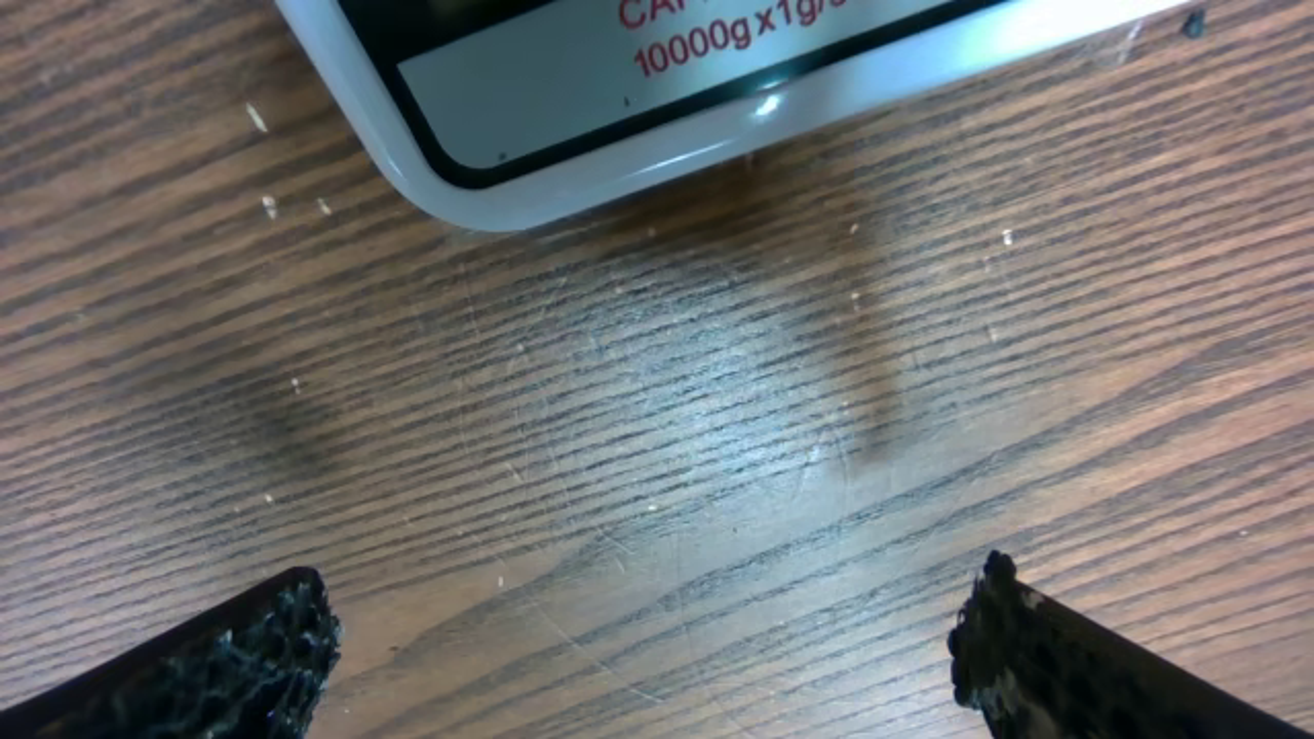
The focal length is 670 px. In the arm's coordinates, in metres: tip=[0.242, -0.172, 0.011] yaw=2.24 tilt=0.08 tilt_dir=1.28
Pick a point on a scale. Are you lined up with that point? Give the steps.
Scale: pixel (530, 105)
Going straight down, the gripper lands at: (648, 500)
Offset right in the image ~ -0.011 m
Offset up in the image ~ 0.066 m
Image right, in the arm's axes = (cos(yaw), sin(yaw)) = (cos(2.24), sin(2.24)) = (-0.620, 0.784)
Image up, in the arm's axes = (-sin(yaw), cos(yaw)) = (-0.784, -0.620)
Move = offset right * image right + offset up * image up = -0.011 * (-0.620, 0.784) + 0.066 * (-0.784, -0.620) = (-0.045, -0.050) m
New position = tip + move = (0.242, -0.172) + (-0.045, -0.050) = (0.197, -0.222) m
Distance to move = sqrt((-0.045)**2 + (-0.050)**2) = 0.067 m
Lined up (within 0.02 m)? 0.067 >= 0.02, so no
